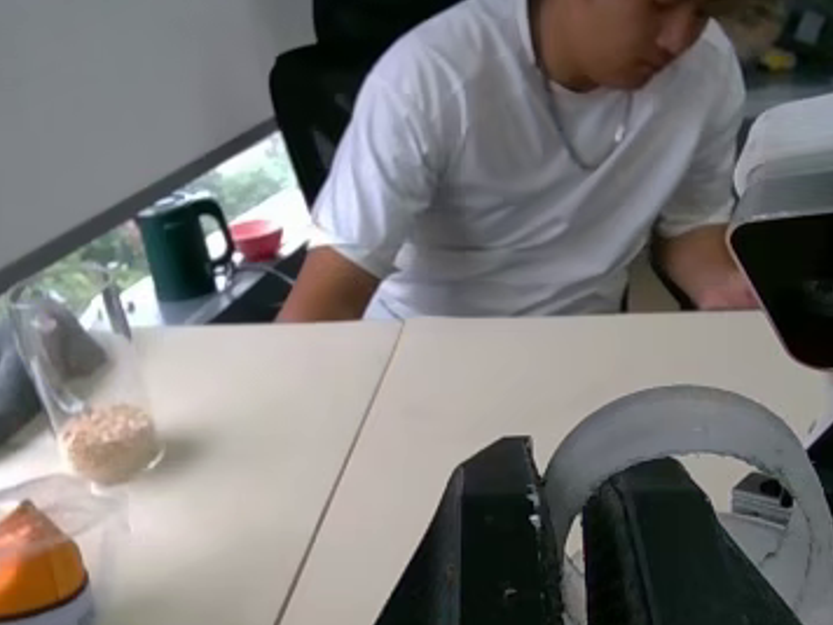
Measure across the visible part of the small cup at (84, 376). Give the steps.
Actual span ≈ 6.0 cm
Edges: (39, 391), (137, 360)
Span in the image = sqrt((137 - 39)^2 + (391 - 360)^2) = 103 px
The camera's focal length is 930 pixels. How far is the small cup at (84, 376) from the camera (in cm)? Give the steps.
Depth = focal length * actual span / span in the image = 930 * 6.0 / 103 = 54.2 cm
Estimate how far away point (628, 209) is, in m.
1.057
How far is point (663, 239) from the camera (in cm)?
118.9
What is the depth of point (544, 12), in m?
0.923
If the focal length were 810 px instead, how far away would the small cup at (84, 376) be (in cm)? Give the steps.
Depth = focal length * actual span / span in the image = 810 * 6.0 / 103 = 47.2 cm
